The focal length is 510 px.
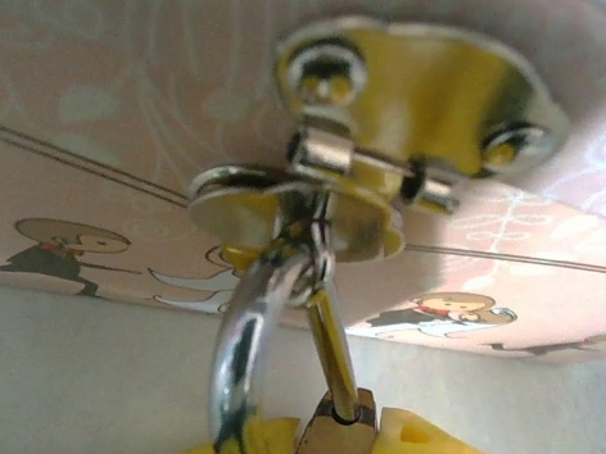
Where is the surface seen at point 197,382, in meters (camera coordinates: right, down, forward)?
(-0.020, 0.030, 0.095)

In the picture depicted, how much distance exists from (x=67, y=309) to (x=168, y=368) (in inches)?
0.82

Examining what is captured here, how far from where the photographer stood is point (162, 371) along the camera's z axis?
3.67 inches

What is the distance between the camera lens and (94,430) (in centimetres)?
8.5

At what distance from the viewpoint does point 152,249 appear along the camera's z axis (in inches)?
2.73

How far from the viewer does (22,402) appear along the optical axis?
82mm

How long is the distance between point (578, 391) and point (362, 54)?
141mm

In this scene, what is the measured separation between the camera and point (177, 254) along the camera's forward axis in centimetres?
7.0

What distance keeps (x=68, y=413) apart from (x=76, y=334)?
0.53 inches

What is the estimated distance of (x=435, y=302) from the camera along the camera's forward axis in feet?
0.294

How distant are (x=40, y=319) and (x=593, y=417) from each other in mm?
144

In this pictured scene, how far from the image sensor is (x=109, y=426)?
0.086 meters

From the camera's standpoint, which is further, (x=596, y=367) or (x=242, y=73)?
(x=596, y=367)

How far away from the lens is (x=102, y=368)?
3.51 inches

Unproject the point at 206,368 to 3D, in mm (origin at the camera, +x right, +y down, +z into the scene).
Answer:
(-19, 28, 97)

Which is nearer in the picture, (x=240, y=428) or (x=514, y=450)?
(x=240, y=428)

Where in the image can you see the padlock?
(230, 371)

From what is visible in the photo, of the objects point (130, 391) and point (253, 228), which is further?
point (130, 391)
